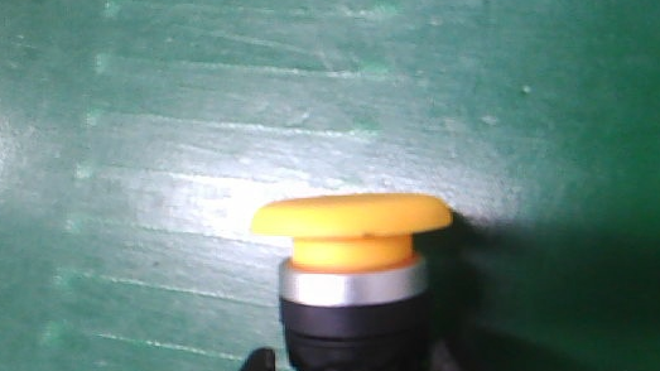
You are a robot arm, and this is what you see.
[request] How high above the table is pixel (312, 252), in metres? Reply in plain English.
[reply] It's 0.044 metres up.
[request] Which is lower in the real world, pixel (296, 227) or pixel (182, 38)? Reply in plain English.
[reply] Pixel (182, 38) is lower.
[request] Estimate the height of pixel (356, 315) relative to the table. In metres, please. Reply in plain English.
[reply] It's 0.046 metres up.
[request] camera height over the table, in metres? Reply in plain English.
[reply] The camera is at 0.146 metres.
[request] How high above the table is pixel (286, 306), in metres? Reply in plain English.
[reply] It's 0.043 metres up.
